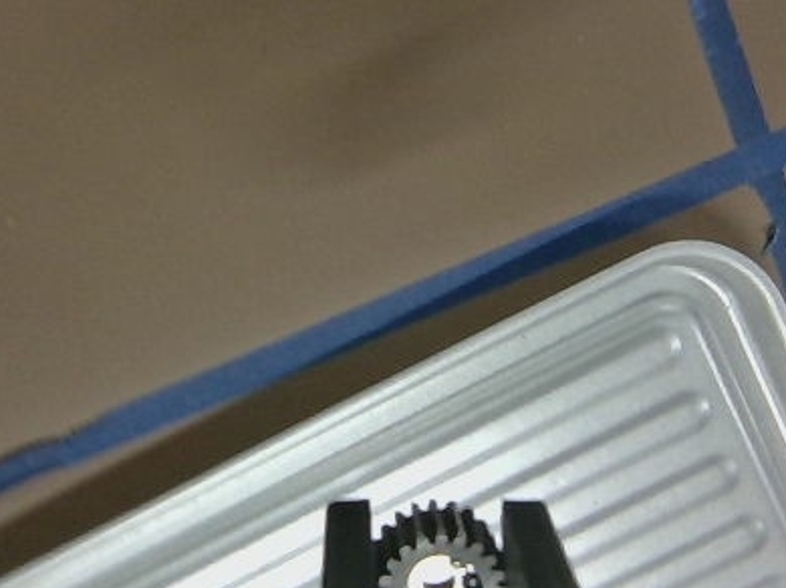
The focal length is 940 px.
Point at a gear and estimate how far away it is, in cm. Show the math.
Pixel: (440, 586)
Edge pixels: (379, 576), (502, 576)
Apparent size = 502 - 379 = 123 px
Real size ~ 1.8 cm
Depth = focal length * real size / apparent size = 940 * 1.8 / 123 = 13.8 cm
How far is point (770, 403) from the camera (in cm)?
25.4
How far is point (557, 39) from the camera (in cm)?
24.0
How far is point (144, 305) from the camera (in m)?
0.24
